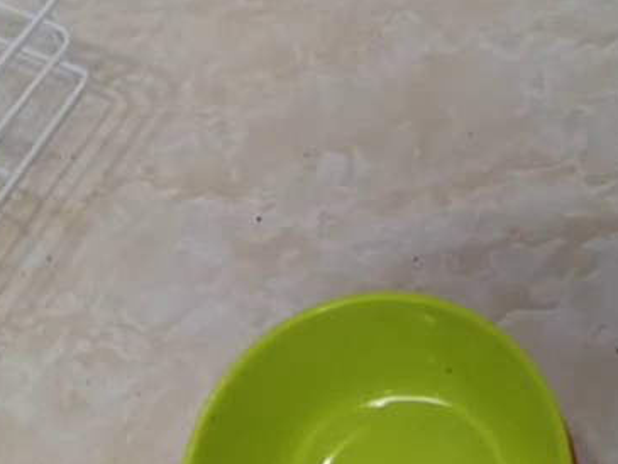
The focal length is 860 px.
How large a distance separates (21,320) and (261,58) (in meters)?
0.165

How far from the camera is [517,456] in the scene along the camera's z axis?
0.251 meters

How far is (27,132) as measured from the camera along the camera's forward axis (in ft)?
1.391

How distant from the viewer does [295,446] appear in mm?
274

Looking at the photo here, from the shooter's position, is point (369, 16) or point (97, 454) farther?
point (369, 16)

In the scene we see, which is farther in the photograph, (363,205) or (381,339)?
(363,205)

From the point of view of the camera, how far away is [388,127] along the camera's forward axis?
14.53 inches

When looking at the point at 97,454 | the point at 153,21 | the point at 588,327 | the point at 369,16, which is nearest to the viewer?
the point at 588,327

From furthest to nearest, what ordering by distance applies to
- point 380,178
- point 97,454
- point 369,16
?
point 369,16 → point 380,178 → point 97,454

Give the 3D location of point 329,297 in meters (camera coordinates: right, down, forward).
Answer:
(0.008, 0.026, 0.340)

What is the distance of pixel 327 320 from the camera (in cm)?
26.0

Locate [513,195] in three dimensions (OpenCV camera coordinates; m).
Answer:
(0.081, -0.015, 0.339)

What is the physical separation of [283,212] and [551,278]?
0.114 metres

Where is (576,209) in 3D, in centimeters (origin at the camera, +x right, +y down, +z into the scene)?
(10.4, -0.9, 33.0)

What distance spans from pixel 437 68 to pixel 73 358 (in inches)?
7.95

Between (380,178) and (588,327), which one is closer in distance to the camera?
(588,327)

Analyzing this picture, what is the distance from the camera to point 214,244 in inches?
14.35

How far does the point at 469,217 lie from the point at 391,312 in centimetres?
9.8

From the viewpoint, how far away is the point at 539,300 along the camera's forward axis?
31.7 centimetres

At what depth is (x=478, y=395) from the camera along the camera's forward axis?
0.858 ft

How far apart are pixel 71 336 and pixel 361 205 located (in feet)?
0.445

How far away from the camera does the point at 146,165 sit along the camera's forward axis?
0.394 meters

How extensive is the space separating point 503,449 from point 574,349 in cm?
6.5
